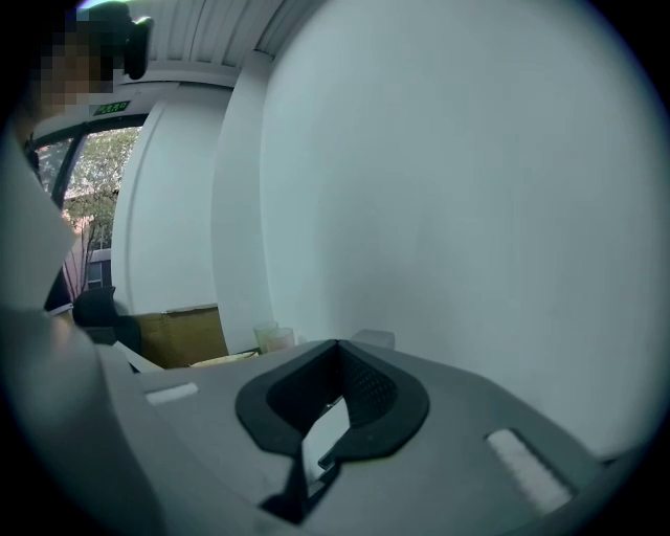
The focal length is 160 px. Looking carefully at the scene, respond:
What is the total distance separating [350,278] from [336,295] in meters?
0.049

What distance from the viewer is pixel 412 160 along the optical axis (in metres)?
0.155

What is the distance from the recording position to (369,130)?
19.2 centimetres

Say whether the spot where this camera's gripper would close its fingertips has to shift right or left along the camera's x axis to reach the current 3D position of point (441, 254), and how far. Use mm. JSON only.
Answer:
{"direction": "right", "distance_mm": 115}

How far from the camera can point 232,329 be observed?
47.9cm

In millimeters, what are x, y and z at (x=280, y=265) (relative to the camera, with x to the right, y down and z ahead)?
(-175, 0, 468)

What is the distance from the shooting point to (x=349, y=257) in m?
0.249

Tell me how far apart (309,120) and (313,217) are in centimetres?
25.6

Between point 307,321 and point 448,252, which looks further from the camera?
point 307,321

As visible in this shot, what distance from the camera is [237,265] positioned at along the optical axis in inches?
20.30

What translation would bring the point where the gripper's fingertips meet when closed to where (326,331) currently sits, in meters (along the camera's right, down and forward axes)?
(-0.016, 0.085, 0.208)

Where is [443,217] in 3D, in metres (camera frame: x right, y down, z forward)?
(0.108, -0.049, 0.140)

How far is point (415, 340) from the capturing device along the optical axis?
0.174 meters

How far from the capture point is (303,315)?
38.5cm

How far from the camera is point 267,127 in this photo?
54.4 centimetres

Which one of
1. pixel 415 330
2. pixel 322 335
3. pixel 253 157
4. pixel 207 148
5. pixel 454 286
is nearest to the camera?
pixel 454 286

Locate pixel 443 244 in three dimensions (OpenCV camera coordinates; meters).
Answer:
(0.109, -0.021, 0.143)

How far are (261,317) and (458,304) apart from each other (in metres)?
0.600

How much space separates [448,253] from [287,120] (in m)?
0.588

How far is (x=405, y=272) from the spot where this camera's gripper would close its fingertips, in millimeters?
123

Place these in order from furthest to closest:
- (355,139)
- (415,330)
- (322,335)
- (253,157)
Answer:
(253,157), (322,335), (355,139), (415,330)

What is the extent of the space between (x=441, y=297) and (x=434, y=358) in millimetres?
76

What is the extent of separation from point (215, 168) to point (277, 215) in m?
0.387

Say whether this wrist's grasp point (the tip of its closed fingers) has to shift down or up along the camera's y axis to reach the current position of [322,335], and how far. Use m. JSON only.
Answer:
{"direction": "down", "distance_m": 0.099}

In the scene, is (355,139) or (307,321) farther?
(307,321)

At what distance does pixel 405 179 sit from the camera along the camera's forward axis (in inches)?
6.53
